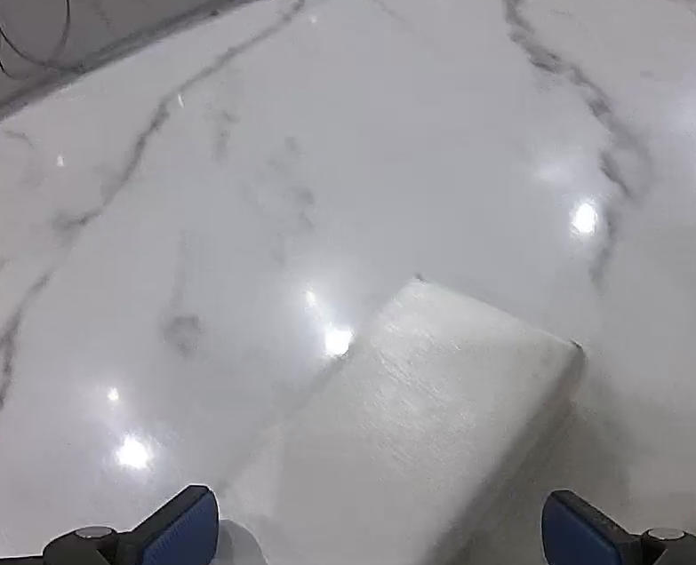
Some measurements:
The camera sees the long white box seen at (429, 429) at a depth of sixteen centimetres.
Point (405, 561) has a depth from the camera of fourteen centimetres.
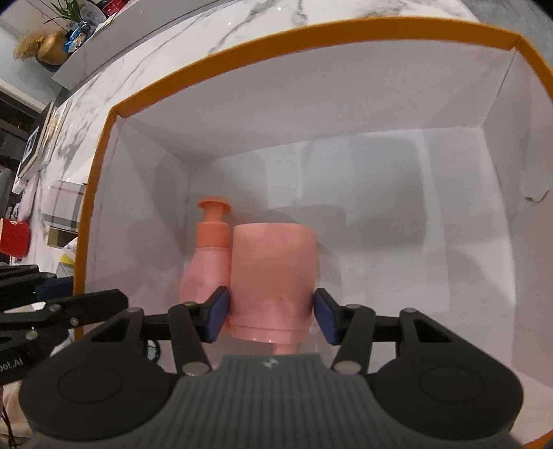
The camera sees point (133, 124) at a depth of seventeen centimetres.
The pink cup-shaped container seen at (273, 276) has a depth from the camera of thirteen centimetres.
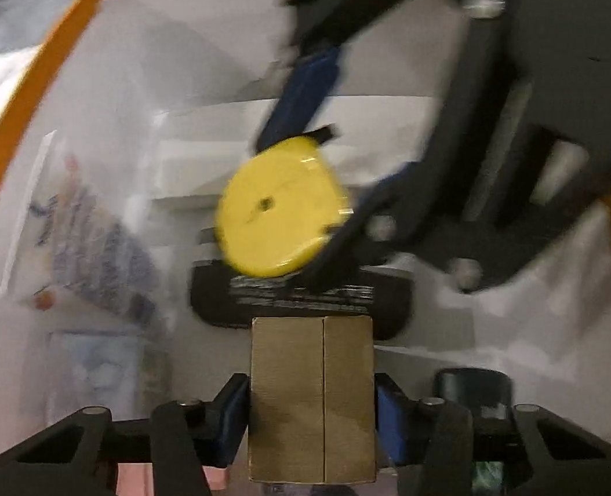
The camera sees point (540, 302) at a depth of nineteen centimetres.
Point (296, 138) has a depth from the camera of sixteen centimetres.
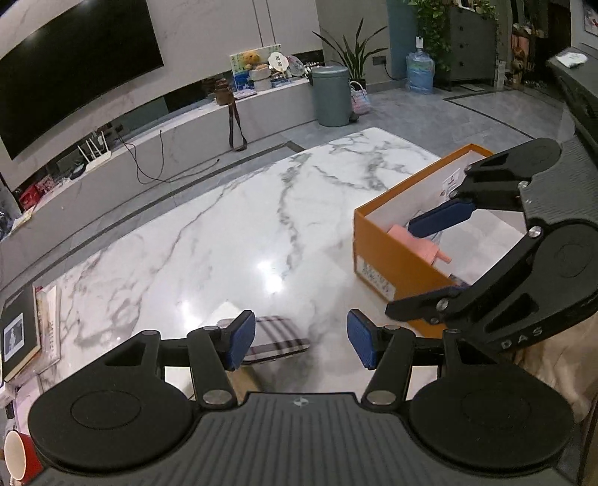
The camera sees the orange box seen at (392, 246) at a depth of twenty-seven centimetres.
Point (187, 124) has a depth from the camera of one hundred forty-six centimetres.
